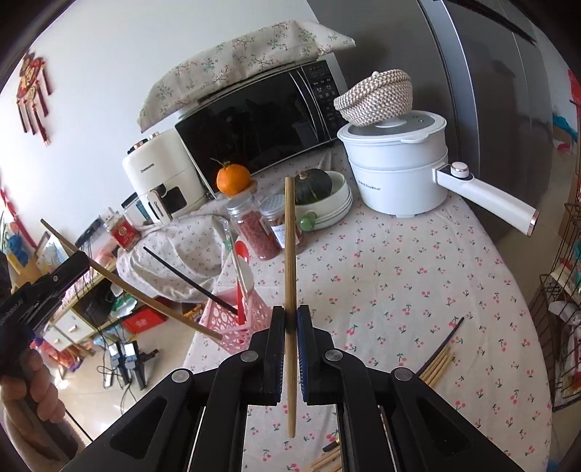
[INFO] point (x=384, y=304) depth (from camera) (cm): 31.3
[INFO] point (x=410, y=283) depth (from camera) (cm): 31.8
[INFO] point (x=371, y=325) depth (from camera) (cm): 29.8
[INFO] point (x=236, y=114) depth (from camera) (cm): 48.4
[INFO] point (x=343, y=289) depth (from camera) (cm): 36.5
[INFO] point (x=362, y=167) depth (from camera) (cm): 39.6
